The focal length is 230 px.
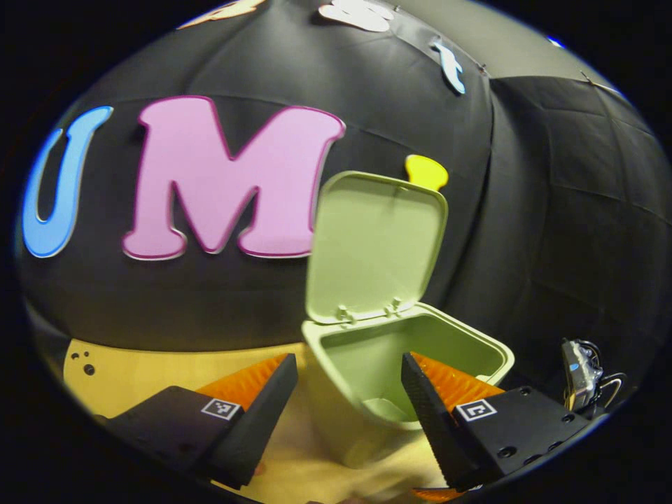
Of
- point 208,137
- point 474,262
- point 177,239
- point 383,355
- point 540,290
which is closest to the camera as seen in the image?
point 208,137

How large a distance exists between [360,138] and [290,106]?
0.488 feet

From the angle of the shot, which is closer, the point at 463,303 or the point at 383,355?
the point at 383,355

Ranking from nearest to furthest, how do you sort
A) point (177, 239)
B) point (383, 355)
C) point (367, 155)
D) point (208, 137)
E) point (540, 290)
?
point (208, 137), point (177, 239), point (383, 355), point (367, 155), point (540, 290)

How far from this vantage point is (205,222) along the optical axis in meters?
0.320

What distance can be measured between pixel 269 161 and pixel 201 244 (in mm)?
188

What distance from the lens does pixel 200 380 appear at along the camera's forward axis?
1.242 ft

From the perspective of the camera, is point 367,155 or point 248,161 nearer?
point 248,161

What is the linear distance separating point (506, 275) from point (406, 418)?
2.048 ft

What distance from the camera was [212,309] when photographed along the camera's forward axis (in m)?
0.393

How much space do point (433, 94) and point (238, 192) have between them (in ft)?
1.745

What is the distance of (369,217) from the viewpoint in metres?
0.250

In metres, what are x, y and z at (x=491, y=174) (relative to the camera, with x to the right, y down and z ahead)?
(0.576, -0.342, 0.665)

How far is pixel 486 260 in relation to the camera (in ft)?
2.288

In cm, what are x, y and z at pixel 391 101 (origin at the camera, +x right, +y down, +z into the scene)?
(10.6, -35.9, 36.5)

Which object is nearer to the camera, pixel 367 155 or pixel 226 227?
pixel 226 227

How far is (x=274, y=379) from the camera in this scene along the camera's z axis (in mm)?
104

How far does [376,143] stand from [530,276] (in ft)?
2.236

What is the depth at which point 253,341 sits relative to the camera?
0.484 metres

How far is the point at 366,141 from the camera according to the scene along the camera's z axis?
379 millimetres

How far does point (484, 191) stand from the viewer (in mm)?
694

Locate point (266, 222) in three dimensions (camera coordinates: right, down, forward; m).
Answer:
(-0.117, -0.055, 0.364)

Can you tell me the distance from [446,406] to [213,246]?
382 millimetres
